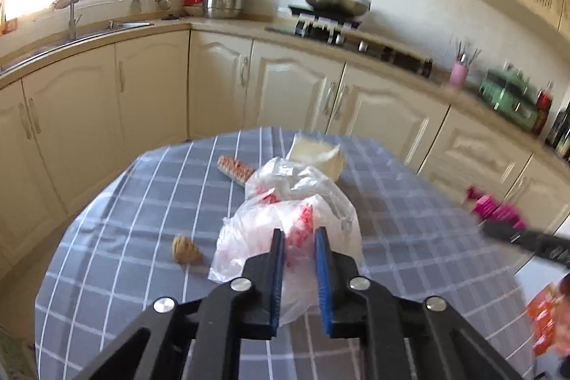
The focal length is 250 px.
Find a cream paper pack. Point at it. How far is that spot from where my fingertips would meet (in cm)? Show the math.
Where the fingertips would meet: pixel (296, 238), depth: about 13.1 cm
Cream paper pack: pixel (317, 155), depth: about 28.7 cm
Forward = object depth - fingertip depth = 28.7 - 13.1 = 15.6 cm
Right of the fingertips: about 2.4 cm
Down from the fingertips: about -5.5 cm
Distance = sqrt(forward^2 + right^2 + down^2) = sqrt(15.6^2 + 2.4^2 + (-5.5)^2) = 16.7 cm
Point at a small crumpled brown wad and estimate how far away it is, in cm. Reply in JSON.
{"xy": [185, 248], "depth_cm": 19.6}
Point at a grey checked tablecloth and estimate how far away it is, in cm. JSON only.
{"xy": [141, 193], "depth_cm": 24.9}
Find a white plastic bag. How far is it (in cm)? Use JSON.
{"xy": [295, 221], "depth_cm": 12.1}
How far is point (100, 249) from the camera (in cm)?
18.0
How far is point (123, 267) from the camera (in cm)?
17.6
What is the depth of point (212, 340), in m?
0.050
